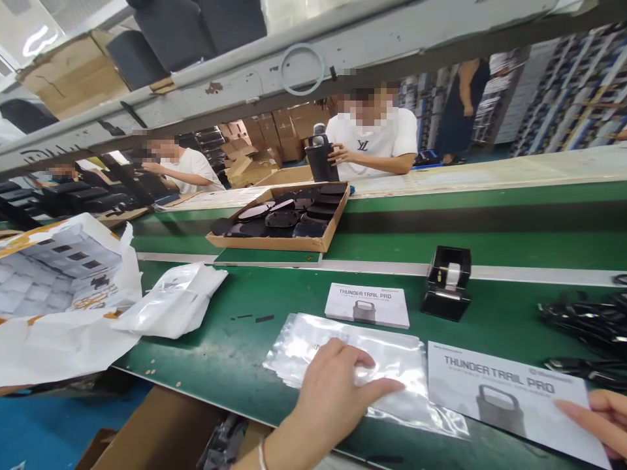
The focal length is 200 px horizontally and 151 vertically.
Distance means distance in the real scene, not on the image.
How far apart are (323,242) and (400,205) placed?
40.3 centimetres

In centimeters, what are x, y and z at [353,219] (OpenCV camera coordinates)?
(14.0, -7.1, 74.4)

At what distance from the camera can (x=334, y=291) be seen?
0.377 m

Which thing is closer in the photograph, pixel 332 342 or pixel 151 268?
pixel 332 342

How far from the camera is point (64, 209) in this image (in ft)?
4.736

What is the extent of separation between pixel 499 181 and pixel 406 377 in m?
0.794

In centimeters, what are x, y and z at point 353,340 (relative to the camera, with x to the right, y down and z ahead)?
(5.9, 20.7, 30.7)

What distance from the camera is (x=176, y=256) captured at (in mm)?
655

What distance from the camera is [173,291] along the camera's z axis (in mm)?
396

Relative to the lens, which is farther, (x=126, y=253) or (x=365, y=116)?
(x=365, y=116)

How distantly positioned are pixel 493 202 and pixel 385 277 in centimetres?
50.9

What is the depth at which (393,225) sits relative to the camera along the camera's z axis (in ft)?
2.299

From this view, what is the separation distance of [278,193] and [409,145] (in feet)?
2.080

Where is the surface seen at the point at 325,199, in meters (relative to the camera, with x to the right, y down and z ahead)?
(0.037, -0.154, 0.667)

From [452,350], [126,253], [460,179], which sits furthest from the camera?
[460,179]

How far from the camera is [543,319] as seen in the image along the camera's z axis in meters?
0.301

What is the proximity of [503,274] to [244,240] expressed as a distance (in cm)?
51.1

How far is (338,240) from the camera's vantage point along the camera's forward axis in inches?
24.23

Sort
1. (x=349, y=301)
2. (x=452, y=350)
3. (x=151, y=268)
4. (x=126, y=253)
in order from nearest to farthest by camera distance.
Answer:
(x=452, y=350), (x=349, y=301), (x=126, y=253), (x=151, y=268)

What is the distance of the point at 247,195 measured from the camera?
1.114 metres

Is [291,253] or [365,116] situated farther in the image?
[365,116]

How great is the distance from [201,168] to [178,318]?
1473 mm

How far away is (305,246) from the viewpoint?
47.5cm
